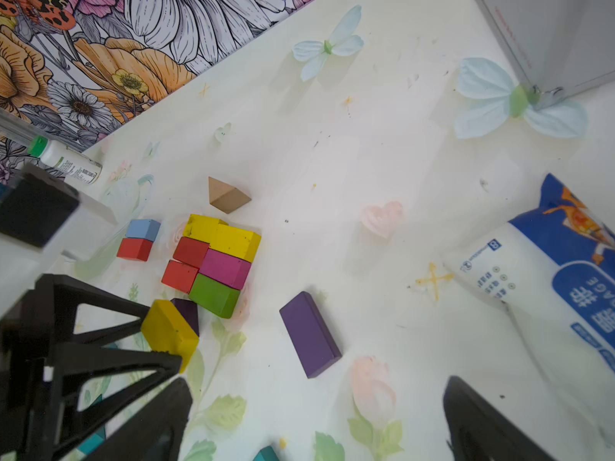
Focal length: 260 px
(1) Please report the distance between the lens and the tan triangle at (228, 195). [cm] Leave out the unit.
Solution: 30.9
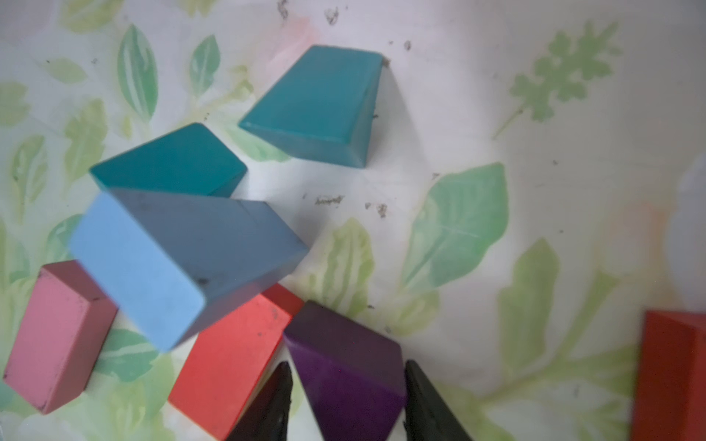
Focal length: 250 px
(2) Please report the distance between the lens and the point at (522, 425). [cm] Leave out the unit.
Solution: 9.5
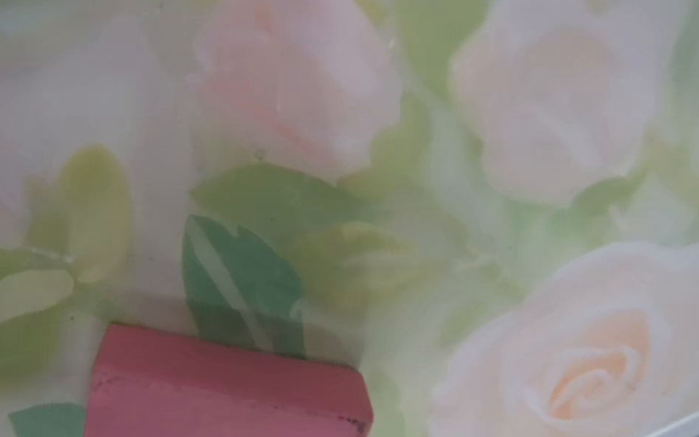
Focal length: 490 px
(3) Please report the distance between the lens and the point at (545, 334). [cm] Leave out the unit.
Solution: 12.7
